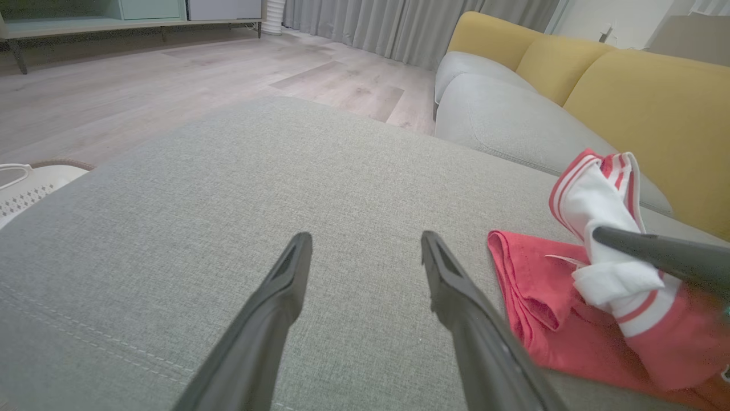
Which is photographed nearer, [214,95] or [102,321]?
[102,321]

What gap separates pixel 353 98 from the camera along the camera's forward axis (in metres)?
1.800

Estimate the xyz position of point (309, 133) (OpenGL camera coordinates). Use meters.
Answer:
(-0.076, 0.115, -0.380)

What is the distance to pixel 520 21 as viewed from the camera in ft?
9.645

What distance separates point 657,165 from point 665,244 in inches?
37.43

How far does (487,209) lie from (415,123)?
1.494m

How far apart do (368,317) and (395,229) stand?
0.090 meters

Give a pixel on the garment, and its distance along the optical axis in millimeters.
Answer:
[547,309], 204 millimeters

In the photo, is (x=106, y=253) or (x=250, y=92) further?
(x=250, y=92)

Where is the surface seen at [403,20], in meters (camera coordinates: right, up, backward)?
(0.452, 2.296, -3.182)

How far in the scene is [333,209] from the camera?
265 millimetres

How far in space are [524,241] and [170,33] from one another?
2.796m

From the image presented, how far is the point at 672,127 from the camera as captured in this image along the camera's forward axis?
30.22 inches

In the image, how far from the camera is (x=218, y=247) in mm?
213

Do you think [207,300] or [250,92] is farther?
[250,92]

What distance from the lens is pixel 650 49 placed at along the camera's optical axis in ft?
4.414

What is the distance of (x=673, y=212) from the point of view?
682 mm

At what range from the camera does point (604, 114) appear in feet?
3.596
